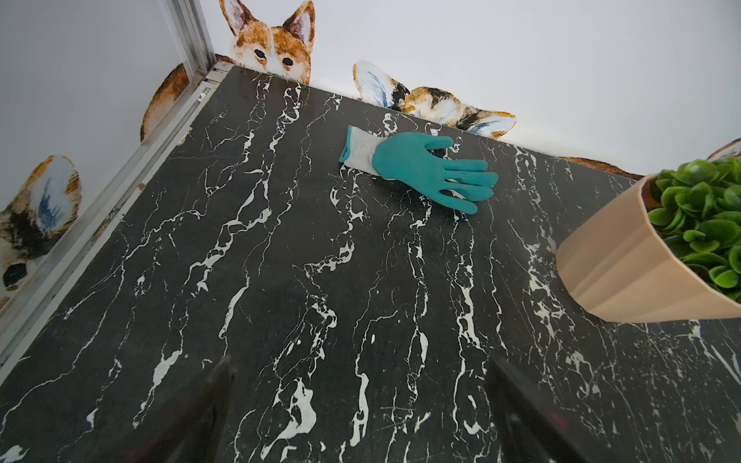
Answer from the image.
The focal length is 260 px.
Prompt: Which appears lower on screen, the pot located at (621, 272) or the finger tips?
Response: The finger tips

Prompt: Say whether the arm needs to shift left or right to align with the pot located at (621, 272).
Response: Right

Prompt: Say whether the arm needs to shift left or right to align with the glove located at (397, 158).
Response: Right

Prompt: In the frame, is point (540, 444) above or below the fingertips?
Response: Below

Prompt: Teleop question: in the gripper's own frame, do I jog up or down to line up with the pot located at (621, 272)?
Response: Down

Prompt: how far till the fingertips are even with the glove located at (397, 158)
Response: Around 0.297 m

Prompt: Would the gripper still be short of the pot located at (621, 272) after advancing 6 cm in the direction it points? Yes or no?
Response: Yes

